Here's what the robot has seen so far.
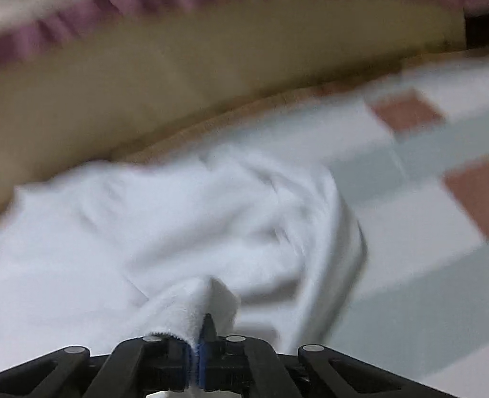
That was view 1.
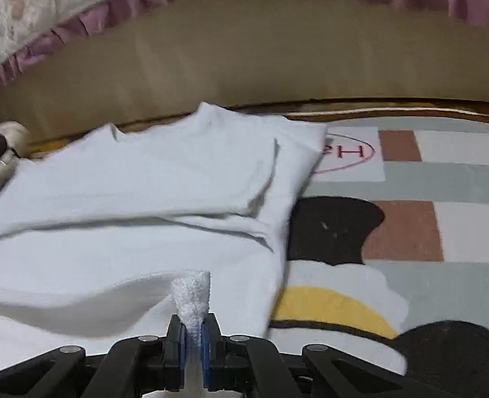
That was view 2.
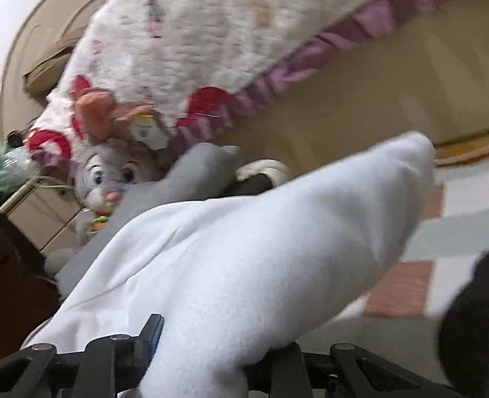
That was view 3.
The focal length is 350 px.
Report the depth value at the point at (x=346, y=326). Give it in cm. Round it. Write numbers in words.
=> Thirty-two centimetres.
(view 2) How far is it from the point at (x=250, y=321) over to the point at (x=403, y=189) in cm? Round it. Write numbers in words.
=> Twenty centimetres.
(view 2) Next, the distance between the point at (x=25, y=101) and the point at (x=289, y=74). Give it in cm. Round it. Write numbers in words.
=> Fifty-three centimetres.
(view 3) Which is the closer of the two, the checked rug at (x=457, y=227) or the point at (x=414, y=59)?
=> The checked rug at (x=457, y=227).
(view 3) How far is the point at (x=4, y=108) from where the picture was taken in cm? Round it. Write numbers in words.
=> One hundred seven centimetres.
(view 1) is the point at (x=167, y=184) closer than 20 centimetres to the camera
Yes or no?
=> No.
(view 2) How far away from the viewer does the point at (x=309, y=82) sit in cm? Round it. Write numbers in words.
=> Forty-nine centimetres.
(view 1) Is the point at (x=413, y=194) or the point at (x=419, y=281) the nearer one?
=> The point at (x=419, y=281).
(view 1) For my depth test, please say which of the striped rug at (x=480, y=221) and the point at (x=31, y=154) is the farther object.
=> The point at (x=31, y=154).
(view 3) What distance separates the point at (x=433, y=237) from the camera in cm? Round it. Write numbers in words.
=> Thirty-four centimetres.
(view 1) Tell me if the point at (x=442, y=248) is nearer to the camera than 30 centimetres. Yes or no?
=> Yes.
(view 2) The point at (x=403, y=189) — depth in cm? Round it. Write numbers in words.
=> Thirty-two centimetres.
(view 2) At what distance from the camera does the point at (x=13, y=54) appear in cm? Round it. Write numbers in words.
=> Fifty-two centimetres.
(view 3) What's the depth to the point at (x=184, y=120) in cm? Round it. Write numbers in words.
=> Seventy-two centimetres.
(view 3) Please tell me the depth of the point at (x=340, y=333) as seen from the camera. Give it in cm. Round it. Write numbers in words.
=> Thirty-two centimetres.
